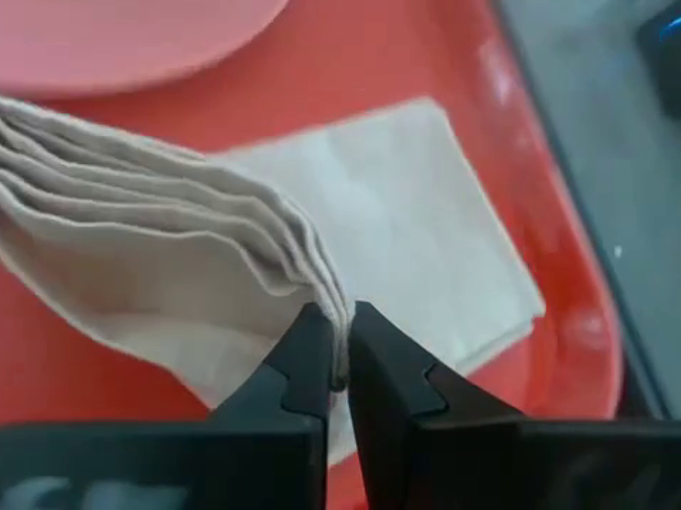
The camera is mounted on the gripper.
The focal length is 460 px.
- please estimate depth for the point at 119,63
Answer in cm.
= 15.5
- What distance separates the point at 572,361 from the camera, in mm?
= 221
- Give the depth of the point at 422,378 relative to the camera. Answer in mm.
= 72
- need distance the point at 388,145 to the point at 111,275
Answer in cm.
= 13.8
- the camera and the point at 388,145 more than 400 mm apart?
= No.
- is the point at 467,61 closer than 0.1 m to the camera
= No.
